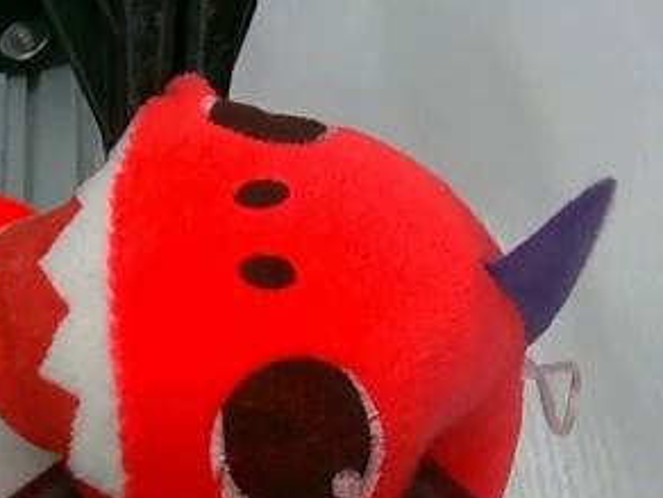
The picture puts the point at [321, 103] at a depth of 47 cm.
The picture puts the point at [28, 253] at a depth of 14 cm.
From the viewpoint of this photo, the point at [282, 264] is 13 cm away.
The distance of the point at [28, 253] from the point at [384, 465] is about 7 cm.
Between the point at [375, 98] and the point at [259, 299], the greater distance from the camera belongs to the point at [375, 98].
